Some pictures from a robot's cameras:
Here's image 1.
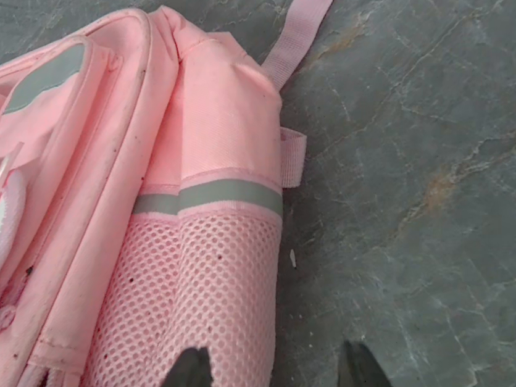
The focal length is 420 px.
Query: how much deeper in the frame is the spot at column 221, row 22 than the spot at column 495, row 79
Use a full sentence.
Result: Depth-wise, the spot at column 221, row 22 exceeds the spot at column 495, row 79 by 0.102 m.
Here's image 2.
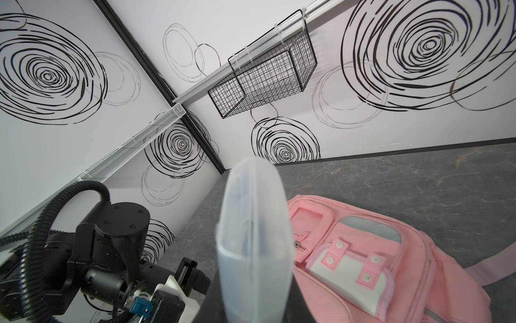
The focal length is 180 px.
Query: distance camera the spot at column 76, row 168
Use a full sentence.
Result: The photo places the spot at column 76, row 168 at a depth of 0.619 m.
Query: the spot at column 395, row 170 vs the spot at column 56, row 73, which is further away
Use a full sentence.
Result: Measured from the camera, the farther of the spot at column 395, row 170 and the spot at column 56, row 73 is the spot at column 56, row 73.
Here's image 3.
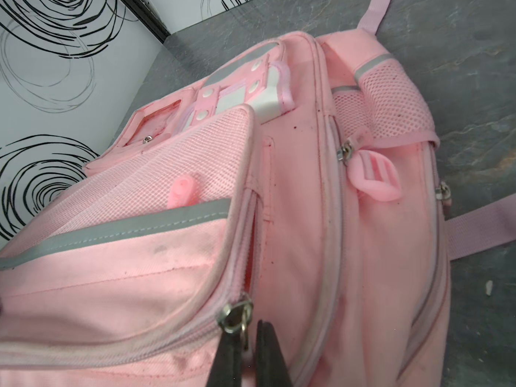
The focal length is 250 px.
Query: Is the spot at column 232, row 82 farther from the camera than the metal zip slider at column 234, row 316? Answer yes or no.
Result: yes
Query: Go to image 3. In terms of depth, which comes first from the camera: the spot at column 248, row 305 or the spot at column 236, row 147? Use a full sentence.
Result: In the depth comparison of the spot at column 248, row 305 and the spot at column 236, row 147, the closer one is the spot at column 248, row 305.
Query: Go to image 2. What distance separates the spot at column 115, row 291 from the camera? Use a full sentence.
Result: Along the camera's viewing axis, the spot at column 115, row 291 is 0.224 m out.
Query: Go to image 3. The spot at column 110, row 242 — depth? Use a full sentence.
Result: Looking through the camera, the spot at column 110, row 242 is about 0.121 m away.
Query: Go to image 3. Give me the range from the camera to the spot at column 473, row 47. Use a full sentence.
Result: The spot at column 473, row 47 lies at roughly 0.230 m from the camera.
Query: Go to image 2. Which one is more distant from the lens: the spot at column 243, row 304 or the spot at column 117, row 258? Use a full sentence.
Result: In terms of distance to the camera, between the spot at column 243, row 304 and the spot at column 117, row 258 the larger belongs to the spot at column 117, row 258.
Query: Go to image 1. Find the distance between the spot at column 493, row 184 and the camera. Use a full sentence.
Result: The camera depth at the spot at column 493, row 184 is 0.188 m.
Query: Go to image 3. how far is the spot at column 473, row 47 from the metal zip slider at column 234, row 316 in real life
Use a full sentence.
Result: The actual distance between the metal zip slider at column 234, row 316 and the spot at column 473, row 47 is close to 0.297 m.
